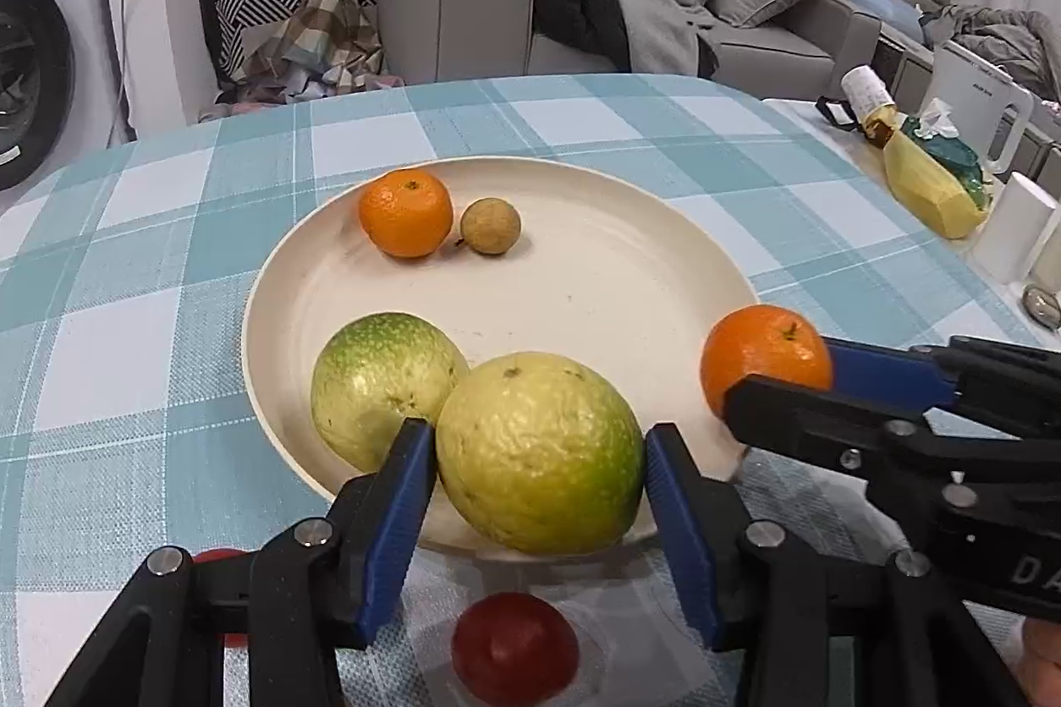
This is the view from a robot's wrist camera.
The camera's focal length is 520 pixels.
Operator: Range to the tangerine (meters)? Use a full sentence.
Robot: The camera is separated from the tangerine by 0.208m.
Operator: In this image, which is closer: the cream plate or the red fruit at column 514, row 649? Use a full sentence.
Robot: Comparing the cream plate and the red fruit at column 514, row 649, the smaller distance from the camera belongs to the red fruit.
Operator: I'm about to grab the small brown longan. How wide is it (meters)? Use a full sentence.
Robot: A gripper closing on the small brown longan needs an opening of about 0.027m.
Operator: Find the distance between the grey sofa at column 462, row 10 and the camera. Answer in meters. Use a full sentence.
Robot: Seen from the camera, the grey sofa lies at a depth of 0.783m.
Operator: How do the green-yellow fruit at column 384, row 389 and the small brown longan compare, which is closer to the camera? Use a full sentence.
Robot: Between the green-yellow fruit at column 384, row 389 and the small brown longan, the lens is nearest to the green-yellow fruit.
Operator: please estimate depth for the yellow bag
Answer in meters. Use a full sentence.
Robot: The range from the camera to the yellow bag is 0.476m.
